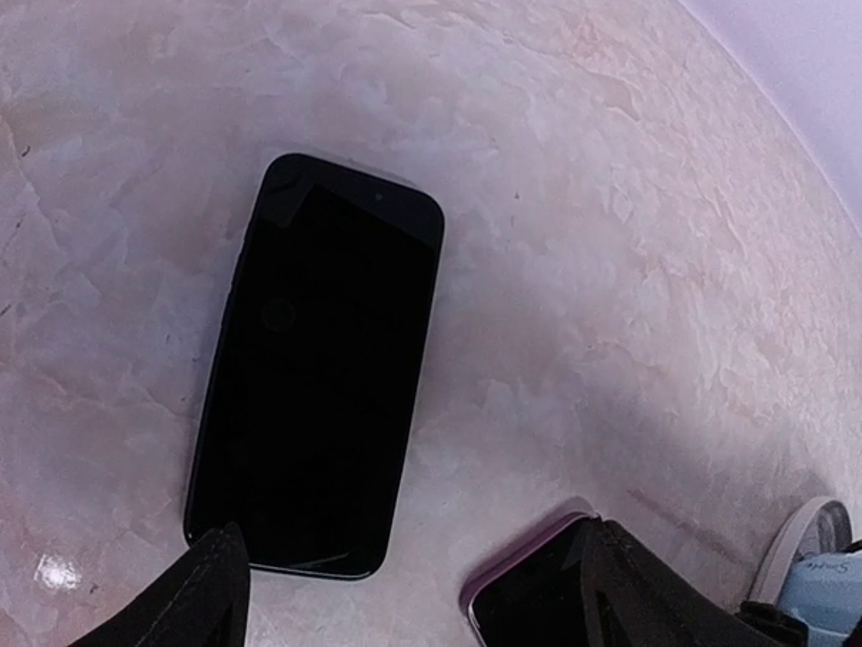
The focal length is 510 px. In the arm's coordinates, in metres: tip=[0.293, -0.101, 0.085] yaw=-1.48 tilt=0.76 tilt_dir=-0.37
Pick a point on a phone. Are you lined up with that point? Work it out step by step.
Phone: pixel (298, 462)
Spot straight below the gripper: (325, 497)
Gap right in the picture ≈ -0.009 m
Gap up in the picture ≈ 0.013 m
Picture right, in the arm's axes = (cos(yaw), sin(yaw)) = (cos(-1.48), sin(-1.48)) = (0.091, -0.996)
Picture up, in the arm's axes = (-sin(yaw), cos(yaw)) = (0.996, 0.091)
Move = gap right × picture right + gap up × picture up = -0.009 × (0.091, -0.996) + 0.013 × (0.996, 0.091) = (0.012, 0.010) m
New position = tip + move = (0.293, -0.101) + (0.012, 0.010) = (0.305, -0.091) m
Distance to move = √(0.012² + 0.010²) = 0.016 m
Lined up (within 0.02 m)? 0.016 < 0.02, so yes
